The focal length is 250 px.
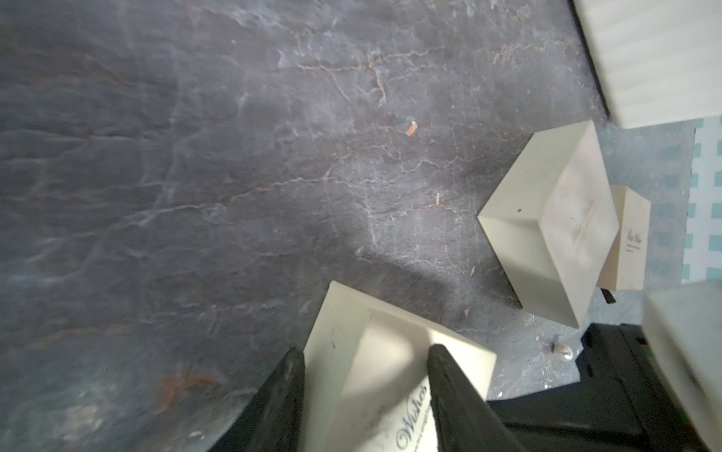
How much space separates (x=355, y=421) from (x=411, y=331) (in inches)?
1.26

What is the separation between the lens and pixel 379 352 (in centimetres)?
8.5

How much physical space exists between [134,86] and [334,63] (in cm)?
7.1

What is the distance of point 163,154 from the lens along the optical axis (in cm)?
8.1

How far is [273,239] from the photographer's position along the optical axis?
3.91 inches

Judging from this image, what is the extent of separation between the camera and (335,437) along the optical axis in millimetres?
77

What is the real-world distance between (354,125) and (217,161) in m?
0.06

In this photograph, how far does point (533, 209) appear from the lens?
13.9 centimetres

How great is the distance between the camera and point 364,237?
0.396 ft

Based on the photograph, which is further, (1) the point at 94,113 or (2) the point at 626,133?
(2) the point at 626,133

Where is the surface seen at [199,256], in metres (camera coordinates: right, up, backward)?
(-0.057, -0.012, -0.087)

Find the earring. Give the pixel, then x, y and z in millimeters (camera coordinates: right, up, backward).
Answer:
(562, 351), at (184, -114, -234)

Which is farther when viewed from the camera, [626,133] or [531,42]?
[626,133]

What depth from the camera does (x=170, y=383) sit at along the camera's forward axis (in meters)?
0.08

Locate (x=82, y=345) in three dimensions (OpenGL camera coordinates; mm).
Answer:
(-82, -34, -73)

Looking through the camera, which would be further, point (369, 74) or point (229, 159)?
point (369, 74)

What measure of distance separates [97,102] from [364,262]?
0.343 ft

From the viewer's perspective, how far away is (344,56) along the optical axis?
0.11 meters
